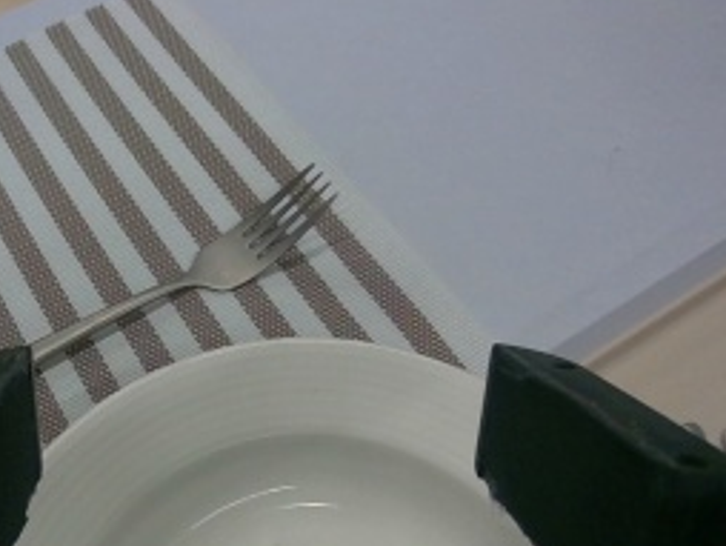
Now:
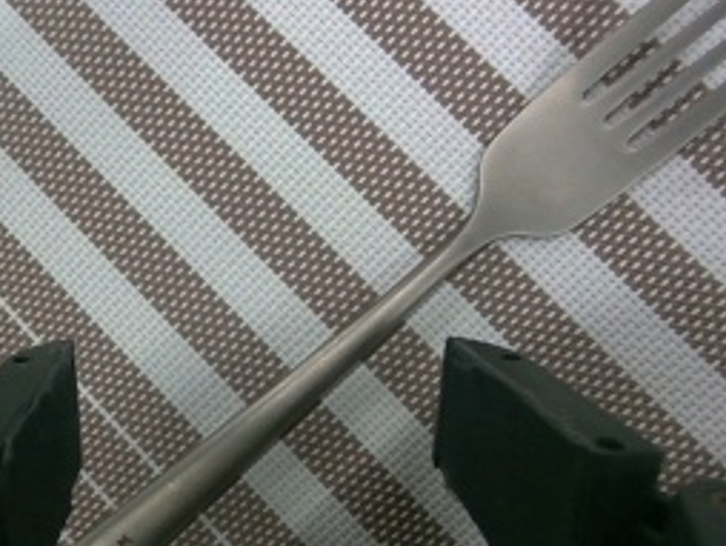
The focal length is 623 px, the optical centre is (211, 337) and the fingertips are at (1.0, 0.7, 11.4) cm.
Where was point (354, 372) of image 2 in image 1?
[115, 332]
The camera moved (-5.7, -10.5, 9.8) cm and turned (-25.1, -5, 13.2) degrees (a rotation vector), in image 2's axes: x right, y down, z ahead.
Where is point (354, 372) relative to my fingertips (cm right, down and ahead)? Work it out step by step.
In image 1: (115, 332)
Lens distortion: small
Without the rotation = (115, 332) rotated by (25.1, 5, -13.2) degrees = (132, 62)
Parallax in y = 62 − 372 = -310 px
Pixels from centre = 62 − 337 = -275 px
Depth = (focal length × move down − pixels from centre × move ahead) / parallax = (623 × (-10.5) − (-275) × 9.8) / (-310) = (-6541.5 − (-2695)) / (-310) = -3846.5 / (-310) = 12.4 cm
Right of the camera = (x − centre x) × depth / focal length = (354 − 211) × 12.4 / 623 = 2.8 cm
Down from the camera = (y − centre y) × depth / focal length = (372 − 337) × 12.4 / 623 = 0.7 cm
Offset = (right, down, depth) − fingertips = (2.8, 0.7, 12.4) − (1.0, 0.7, 11.4) = (1.8, 0.0, 1.0) cm
Is that point where the fingertips would close? maybe
